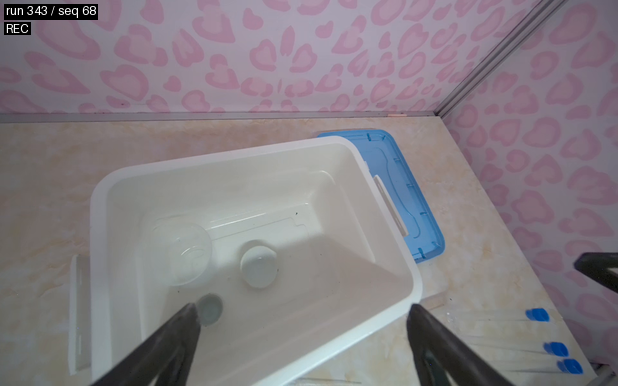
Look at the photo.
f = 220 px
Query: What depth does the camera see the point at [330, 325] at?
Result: Around 0.253 metres
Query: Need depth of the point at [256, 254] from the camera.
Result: Around 0.376 metres
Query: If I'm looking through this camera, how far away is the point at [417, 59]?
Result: Around 0.563 metres
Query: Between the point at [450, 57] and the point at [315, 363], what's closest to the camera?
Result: The point at [315, 363]
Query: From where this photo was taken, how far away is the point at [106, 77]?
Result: Around 0.400 metres
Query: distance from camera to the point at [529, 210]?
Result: Around 0.596 metres
